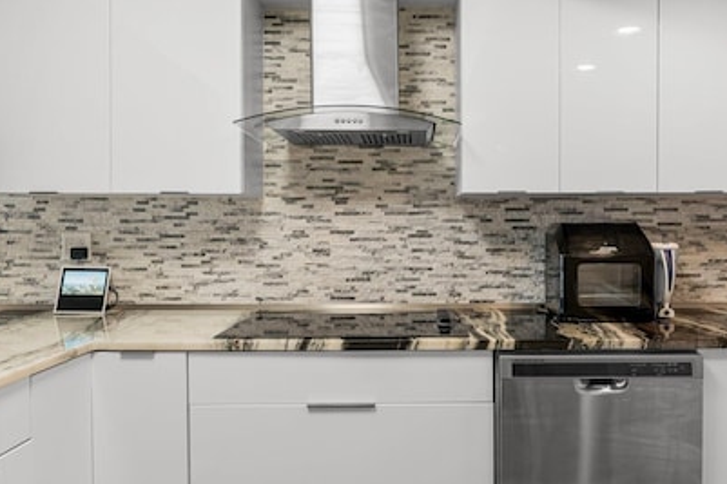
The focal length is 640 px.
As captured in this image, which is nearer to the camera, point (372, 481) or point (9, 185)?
point (372, 481)

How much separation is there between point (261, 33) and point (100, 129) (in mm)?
745

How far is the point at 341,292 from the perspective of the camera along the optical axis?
2606mm

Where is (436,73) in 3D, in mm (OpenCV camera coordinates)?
(300, -686, 2585)

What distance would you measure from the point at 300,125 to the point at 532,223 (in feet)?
3.32

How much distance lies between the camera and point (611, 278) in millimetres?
2251

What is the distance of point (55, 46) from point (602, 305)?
2.16 m

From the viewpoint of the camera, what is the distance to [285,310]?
257 cm

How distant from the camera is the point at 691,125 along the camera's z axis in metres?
2.19

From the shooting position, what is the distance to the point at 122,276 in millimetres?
2668

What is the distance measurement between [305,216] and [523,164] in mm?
908

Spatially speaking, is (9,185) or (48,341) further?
(9,185)

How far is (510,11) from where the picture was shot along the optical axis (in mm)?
2240

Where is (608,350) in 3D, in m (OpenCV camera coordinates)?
(0.73, 0.32, 1.83)

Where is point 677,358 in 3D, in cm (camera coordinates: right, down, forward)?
(93, 35, 182)

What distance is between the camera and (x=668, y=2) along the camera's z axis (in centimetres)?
220

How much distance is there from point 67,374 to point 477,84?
159cm

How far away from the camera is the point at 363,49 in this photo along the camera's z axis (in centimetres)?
233

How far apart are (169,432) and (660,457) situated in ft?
4.83

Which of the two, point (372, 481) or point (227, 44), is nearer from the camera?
point (372, 481)

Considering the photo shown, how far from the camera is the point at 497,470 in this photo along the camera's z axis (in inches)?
73.9
